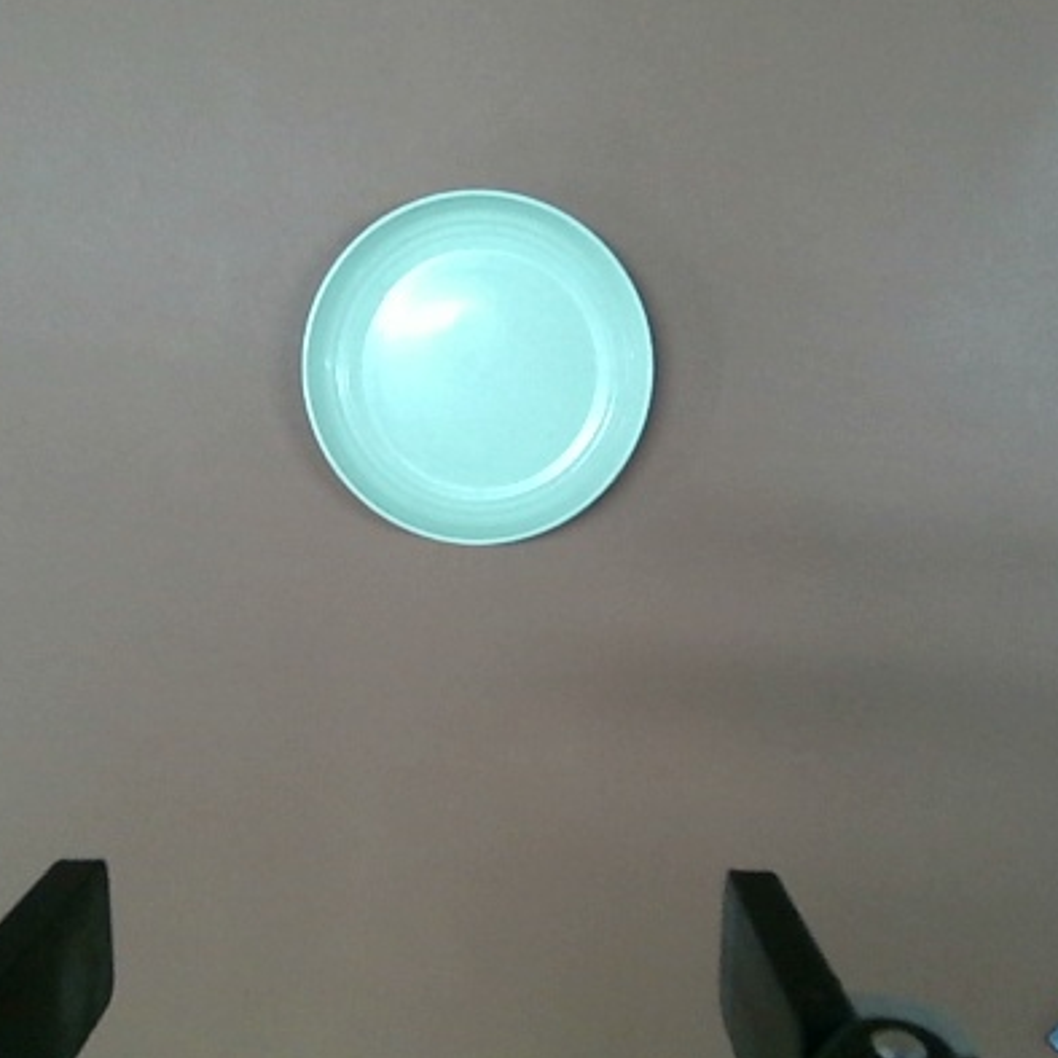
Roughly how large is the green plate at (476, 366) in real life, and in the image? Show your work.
True span ≈ 20.0 cm
Edge pixels: (477, 191), (477, 546)
Apparent span = 546 − 191 = 355 px
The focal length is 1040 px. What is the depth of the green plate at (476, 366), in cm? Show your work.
Depth = focal length × true span ÷ apparent span = 1040 × 20.0 ÷ 355 = 58.6 cm
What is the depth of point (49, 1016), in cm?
12.9
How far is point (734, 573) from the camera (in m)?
0.627
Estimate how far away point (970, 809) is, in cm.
64.5
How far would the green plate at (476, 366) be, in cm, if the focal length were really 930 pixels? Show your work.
Depth = focal length × true span ÷ apparent span = 930 × 20.0 ÷ 355 = 52.4 cm
